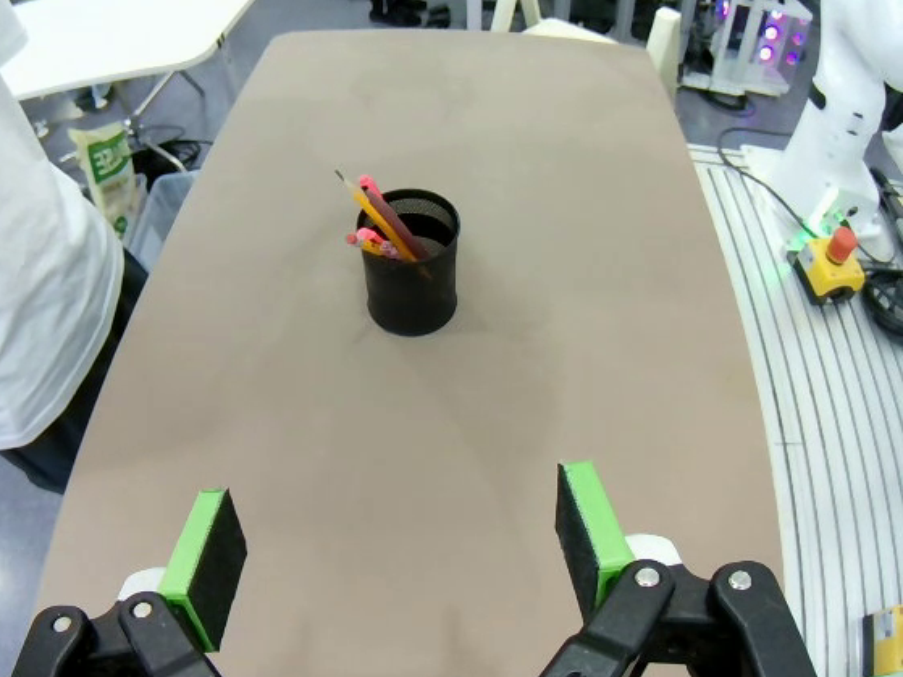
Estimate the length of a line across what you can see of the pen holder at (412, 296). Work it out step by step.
Physical size ~ 12.5 cm
Edge pixels: (407, 335), (413, 190)
Apparent size = sqrt((413 - 407)**2 + (335 - 190)**2) = 145 px
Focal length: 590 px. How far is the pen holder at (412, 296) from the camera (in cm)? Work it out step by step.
Depth = focal length * physical size / apparent size = 590 * 12.5 / 145 = 50.9 cm
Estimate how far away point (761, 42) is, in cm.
216.9
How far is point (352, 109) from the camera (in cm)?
72.5
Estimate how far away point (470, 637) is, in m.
0.369
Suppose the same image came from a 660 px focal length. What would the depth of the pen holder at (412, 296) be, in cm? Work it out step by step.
Depth = focal length * physical size / apparent size = 660 * 12.5 / 145 = 56.9 cm
